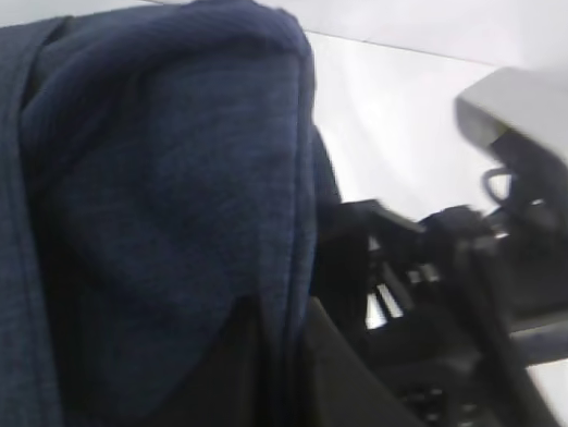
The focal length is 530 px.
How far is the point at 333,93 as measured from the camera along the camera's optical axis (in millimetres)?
384

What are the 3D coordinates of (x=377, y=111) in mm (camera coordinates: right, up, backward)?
(72, 79, -412)

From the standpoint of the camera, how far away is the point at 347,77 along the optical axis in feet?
1.300

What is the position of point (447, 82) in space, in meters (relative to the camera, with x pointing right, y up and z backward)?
(0.147, 0.118, -0.481)

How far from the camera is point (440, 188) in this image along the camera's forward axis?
0.450m

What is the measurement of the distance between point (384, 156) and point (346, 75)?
0.223ft

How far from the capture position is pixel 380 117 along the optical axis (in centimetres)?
41.4

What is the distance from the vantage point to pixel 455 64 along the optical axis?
0.491 meters

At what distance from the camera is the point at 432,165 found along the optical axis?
44.9 centimetres

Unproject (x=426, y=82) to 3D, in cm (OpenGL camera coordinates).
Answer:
(12.2, 11.3, -45.9)

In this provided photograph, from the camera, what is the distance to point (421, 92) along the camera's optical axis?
45.4 cm

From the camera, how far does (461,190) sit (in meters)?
0.471

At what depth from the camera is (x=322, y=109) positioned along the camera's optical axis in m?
0.375
